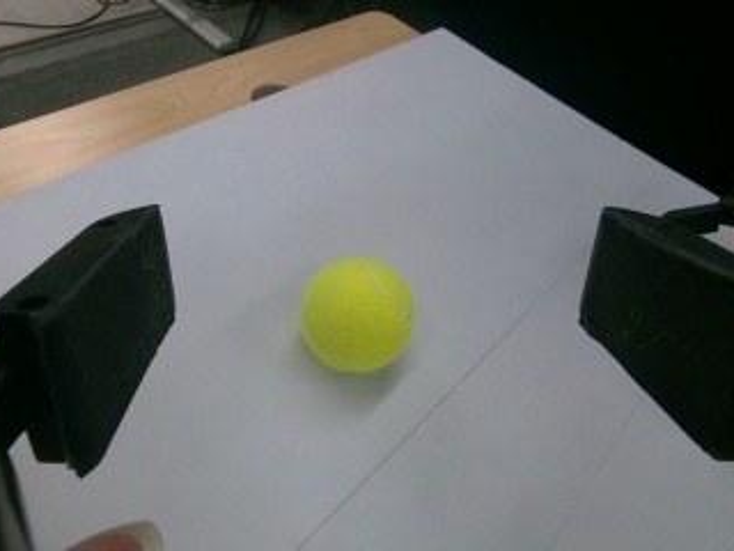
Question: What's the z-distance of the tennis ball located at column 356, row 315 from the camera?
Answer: ~263 mm

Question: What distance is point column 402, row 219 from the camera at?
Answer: ~399 mm

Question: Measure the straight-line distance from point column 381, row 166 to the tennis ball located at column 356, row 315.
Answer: ~206 mm

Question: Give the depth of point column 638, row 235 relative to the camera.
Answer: ~87 mm

